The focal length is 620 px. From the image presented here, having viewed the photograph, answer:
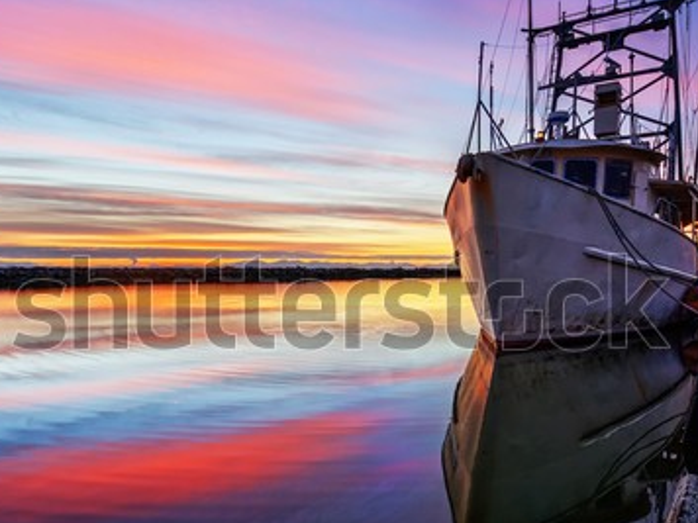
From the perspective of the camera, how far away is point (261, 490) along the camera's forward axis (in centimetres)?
595

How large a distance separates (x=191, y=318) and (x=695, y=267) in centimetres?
1961

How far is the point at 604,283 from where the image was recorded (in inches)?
533

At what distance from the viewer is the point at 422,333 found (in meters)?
23.2

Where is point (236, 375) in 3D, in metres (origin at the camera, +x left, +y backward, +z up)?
(2.40, -12.88, -2.44)

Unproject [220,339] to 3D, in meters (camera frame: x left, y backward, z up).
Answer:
(4.08, -19.33, -2.53)

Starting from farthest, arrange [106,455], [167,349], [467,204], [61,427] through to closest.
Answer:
1. [167,349]
2. [467,204]
3. [61,427]
4. [106,455]

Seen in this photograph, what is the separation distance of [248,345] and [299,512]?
12.8 metres

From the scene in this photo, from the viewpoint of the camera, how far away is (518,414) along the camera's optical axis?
9.05 m

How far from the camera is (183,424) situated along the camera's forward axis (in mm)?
8550

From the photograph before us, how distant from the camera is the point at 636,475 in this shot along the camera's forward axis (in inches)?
255

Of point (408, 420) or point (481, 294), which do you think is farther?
point (481, 294)

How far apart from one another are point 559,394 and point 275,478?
18.5ft

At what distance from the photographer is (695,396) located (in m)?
10.6

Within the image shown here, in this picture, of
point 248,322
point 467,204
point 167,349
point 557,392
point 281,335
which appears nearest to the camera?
point 557,392

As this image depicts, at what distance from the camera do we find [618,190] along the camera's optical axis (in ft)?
51.6

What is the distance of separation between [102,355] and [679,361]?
13.8 meters

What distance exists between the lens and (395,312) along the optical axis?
35.1m

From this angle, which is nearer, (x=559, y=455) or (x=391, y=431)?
(x=559, y=455)

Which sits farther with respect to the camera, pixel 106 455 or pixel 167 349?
pixel 167 349

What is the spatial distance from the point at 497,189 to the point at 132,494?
28.2 feet

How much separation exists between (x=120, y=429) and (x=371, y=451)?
11.4ft

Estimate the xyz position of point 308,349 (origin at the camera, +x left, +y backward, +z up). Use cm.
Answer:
(115, -1741, -256)
